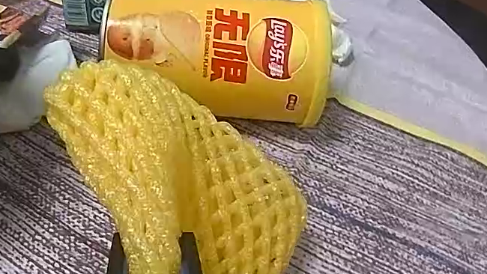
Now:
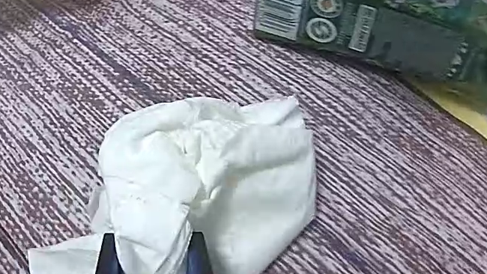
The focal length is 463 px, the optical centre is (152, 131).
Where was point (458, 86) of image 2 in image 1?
hidden
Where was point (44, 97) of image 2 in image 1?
out of view
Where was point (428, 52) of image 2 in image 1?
hidden
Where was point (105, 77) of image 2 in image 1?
out of view
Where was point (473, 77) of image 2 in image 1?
hidden
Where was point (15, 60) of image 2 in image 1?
out of view
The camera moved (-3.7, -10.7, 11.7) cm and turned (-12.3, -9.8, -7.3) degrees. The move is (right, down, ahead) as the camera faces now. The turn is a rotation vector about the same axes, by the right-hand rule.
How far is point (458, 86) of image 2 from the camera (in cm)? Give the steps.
Match in image 1: hidden, so can't triangulate
Depth by eye ≈ 15.9 cm
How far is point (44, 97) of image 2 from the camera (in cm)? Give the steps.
Match in image 1: out of view, so can't triangulate
Depth by eye ≈ 18.0 cm
